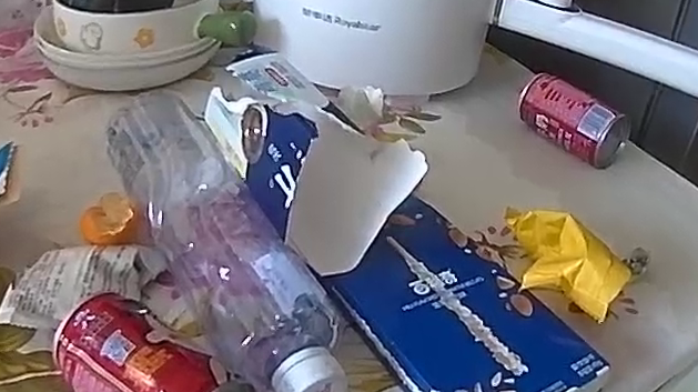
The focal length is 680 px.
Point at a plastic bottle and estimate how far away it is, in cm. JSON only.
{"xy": [266, 311], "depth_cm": 30.2}
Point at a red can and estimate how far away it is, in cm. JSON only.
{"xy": [150, 385], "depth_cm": 26.9}
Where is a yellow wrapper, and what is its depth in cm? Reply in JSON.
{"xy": [575, 261], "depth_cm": 34.8}
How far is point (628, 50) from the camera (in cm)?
52.3
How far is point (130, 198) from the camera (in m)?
0.373
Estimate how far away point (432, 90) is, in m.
0.569
